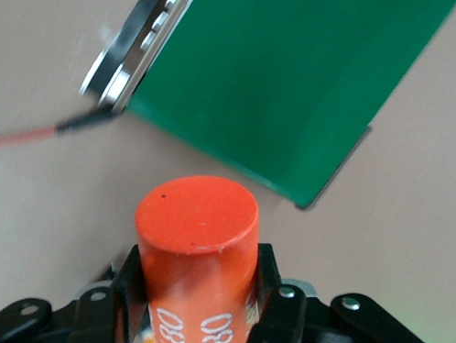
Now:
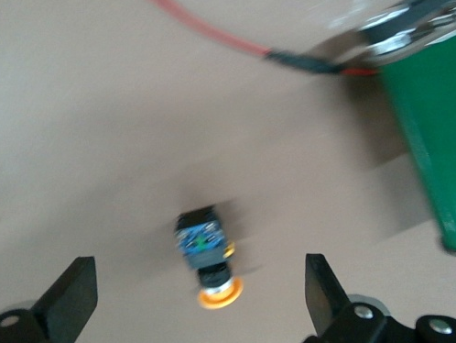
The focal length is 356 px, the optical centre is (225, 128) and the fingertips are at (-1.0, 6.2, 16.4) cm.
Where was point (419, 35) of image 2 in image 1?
[134, 65]
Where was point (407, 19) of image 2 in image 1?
[119, 54]
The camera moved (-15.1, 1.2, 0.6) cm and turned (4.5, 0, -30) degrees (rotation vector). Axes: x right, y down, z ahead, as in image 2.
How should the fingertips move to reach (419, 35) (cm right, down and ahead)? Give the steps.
Same point in image 1: (134, 65)
Lens distortion: small
Without the rotation = (134, 65) rotated by (-4.5, 0, 30) degrees = (171, 56)
Disparity in x = 171 - 419 = -248 px
Pixels from centre = 171 - 225 = -54 px
Depth = (focal length * move right - pixels from centre * move ahead) / disparity = (356 * (-15.1) - (-54) * 0.6) / (-248) = (-5375.6 - (-32.4)) / (-248) = -5343.2 / (-248) = 21.5 cm
Right of the camera = (x - centre x) * depth / focal length = (419 - 225) * 21.5 / 356 = 11.7 cm
Down from the camera = (y - centre y) * depth / focal length = (35 - 128) * 21.5 / 356 = -5.6 cm
From the fingertips = (right, down, depth) - fingertips = (11.7, -5.6, 21.5) - (-1.0, 6.2, 16.4) = (12.7, -11.8, 5.1) cm
If I closed now, would that point be between the fingertips? no
